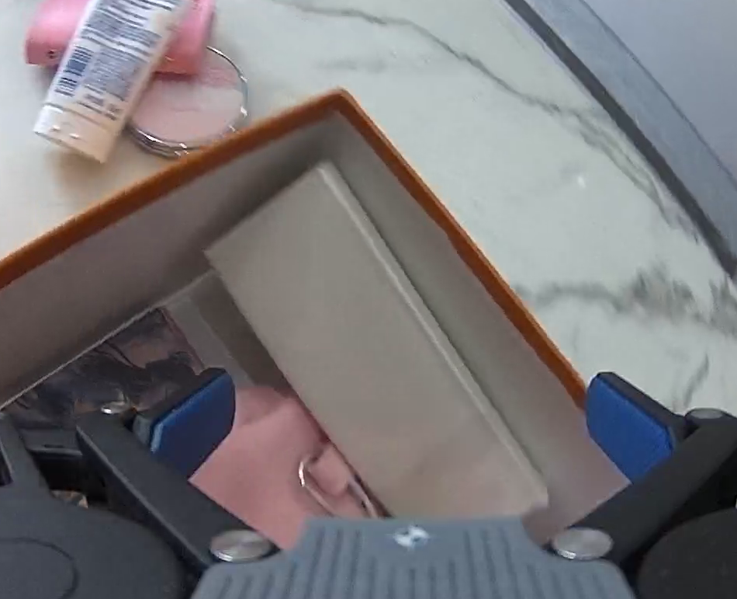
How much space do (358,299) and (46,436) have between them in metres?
0.13

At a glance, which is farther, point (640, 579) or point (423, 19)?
point (423, 19)

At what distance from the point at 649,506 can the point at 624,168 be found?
0.36m

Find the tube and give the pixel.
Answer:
[113,57]

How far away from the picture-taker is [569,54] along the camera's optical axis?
1017mm

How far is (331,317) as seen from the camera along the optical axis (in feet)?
0.68

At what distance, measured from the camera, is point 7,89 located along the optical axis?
0.25 meters

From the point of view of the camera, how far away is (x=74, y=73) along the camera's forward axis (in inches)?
9.19

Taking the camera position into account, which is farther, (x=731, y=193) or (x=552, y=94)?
(x=731, y=193)

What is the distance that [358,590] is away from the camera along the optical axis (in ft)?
0.18

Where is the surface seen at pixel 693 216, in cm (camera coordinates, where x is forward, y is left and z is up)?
(97.8, -62.3, 14.8)

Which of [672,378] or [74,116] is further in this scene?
[672,378]

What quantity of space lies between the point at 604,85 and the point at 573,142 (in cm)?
79.1

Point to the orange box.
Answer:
[36, 252]

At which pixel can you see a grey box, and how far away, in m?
(378, 338), 0.204 m

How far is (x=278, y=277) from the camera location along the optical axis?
0.21m

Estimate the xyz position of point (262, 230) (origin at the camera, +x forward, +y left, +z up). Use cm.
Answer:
(20.9, 3.9, 2.5)

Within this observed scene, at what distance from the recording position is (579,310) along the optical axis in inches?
12.58

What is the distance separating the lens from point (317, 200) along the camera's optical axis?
0.654 feet

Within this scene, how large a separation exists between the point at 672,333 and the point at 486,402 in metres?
0.21

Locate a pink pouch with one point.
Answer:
(282,462)
